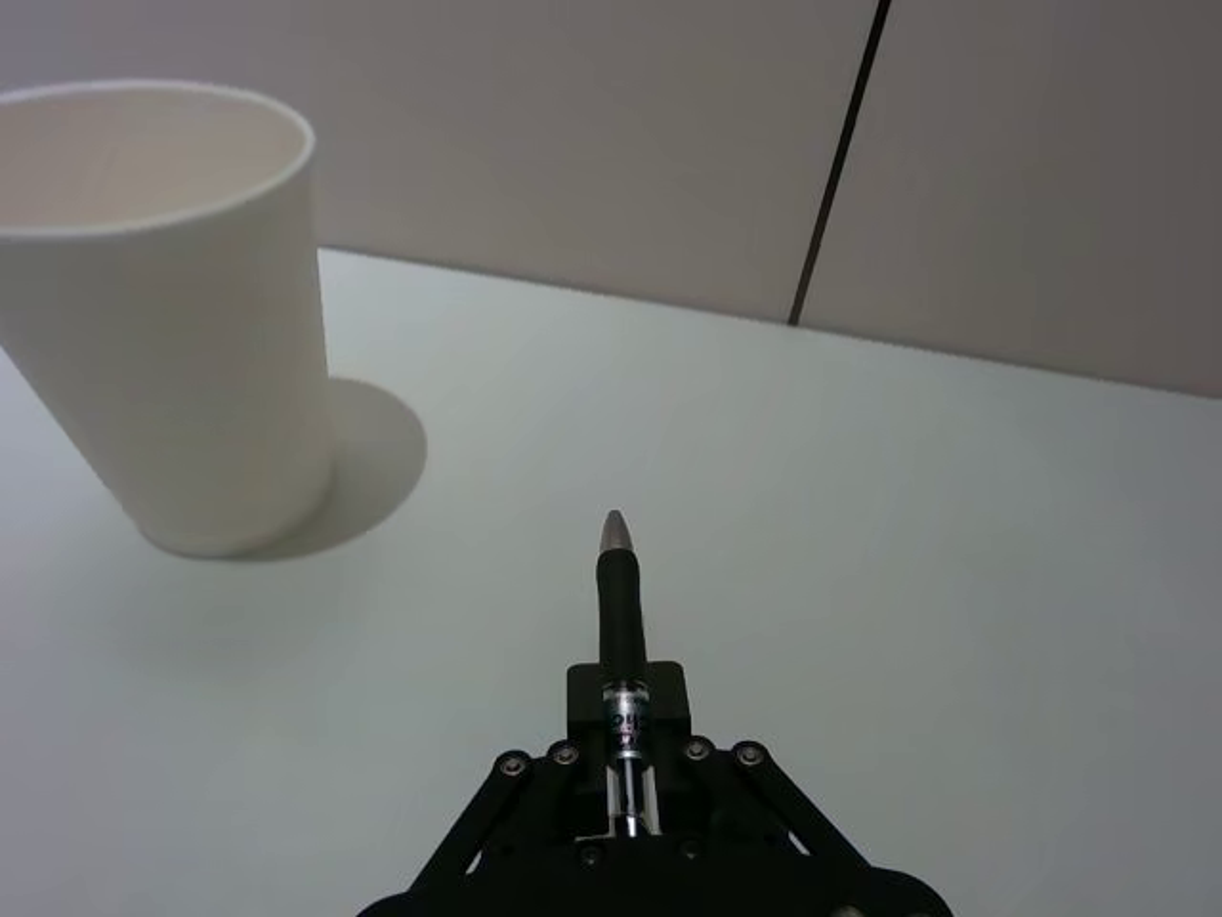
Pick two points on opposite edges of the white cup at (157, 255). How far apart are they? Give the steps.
Physical span ≈ 13.7 cm
Edges: (147, 81), (176, 550)
Span in the image = √((176 - 147)² + (550 - 81)²) = 470 px
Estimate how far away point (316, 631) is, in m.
0.222
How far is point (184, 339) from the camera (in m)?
0.176
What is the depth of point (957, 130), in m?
0.285
